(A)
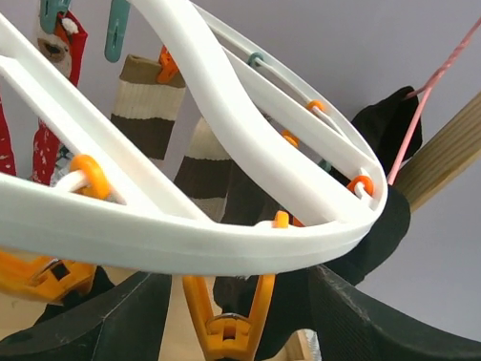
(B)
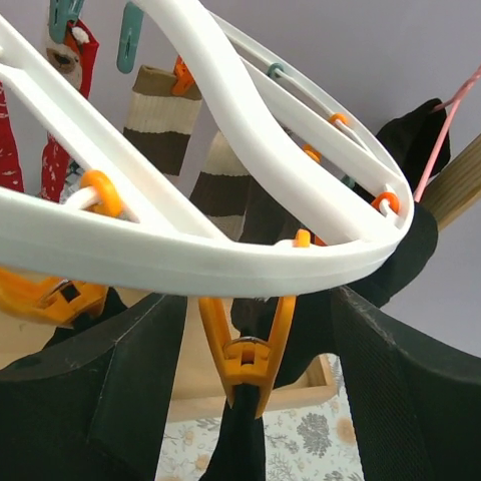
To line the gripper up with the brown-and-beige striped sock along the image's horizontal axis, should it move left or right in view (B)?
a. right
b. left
b

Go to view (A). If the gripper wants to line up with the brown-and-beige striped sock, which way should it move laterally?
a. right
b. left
b

